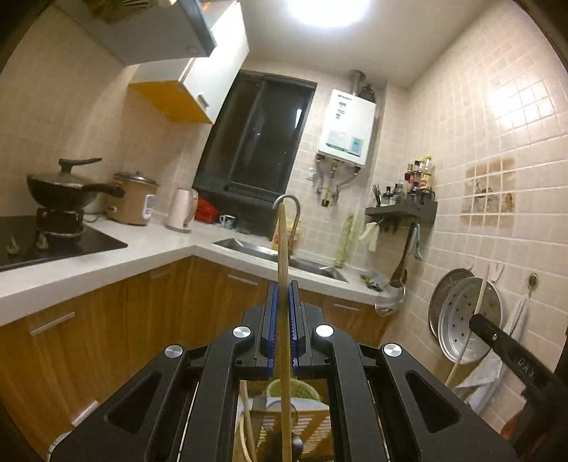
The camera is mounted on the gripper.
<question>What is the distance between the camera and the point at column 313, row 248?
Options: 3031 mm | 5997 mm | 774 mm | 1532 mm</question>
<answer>1532 mm</answer>
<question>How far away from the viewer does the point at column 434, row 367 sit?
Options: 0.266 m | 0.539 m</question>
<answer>0.539 m</answer>
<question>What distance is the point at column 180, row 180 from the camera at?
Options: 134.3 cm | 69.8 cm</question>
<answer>134.3 cm</answer>
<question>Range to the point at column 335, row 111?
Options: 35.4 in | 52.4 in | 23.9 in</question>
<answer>52.4 in</answer>
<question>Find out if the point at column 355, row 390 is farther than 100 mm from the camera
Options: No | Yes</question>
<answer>No</answer>
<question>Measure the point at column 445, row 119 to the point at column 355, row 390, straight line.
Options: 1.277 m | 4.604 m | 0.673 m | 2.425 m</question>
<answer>1.277 m</answer>
